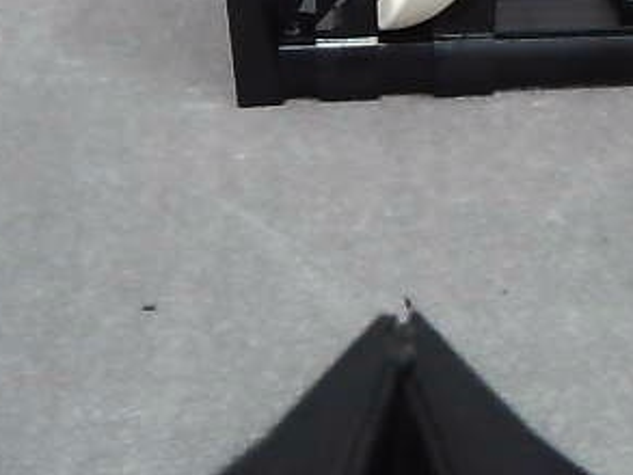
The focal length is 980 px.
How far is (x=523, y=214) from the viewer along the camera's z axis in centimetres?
30.2

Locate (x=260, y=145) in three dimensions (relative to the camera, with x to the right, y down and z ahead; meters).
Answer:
(-0.019, -0.031, 0.336)

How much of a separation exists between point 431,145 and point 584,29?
0.073 m

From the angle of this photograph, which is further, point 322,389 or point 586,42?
point 586,42

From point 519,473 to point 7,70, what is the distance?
1.086 ft

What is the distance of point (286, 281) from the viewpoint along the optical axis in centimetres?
28.6

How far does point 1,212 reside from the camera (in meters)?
0.316

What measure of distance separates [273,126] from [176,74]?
5.2 cm

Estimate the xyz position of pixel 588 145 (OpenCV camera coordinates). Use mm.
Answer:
(92, -31, 326)

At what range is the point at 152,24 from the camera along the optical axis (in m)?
0.400

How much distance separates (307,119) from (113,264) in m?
0.090

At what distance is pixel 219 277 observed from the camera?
28.9cm

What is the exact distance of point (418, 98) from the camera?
35.2 cm

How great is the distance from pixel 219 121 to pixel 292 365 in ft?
0.379

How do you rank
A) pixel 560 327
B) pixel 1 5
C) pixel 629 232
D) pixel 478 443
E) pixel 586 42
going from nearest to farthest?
1. pixel 478 443
2. pixel 560 327
3. pixel 629 232
4. pixel 586 42
5. pixel 1 5

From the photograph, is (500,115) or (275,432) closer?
(275,432)

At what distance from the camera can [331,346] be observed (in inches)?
10.51

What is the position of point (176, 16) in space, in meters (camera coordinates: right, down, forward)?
(-0.058, -0.091, 0.404)

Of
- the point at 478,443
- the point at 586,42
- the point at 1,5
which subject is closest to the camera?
the point at 478,443

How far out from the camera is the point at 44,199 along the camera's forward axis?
319mm

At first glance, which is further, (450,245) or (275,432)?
(450,245)

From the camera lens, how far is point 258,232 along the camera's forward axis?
303mm

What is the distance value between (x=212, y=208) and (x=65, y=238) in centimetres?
4.4
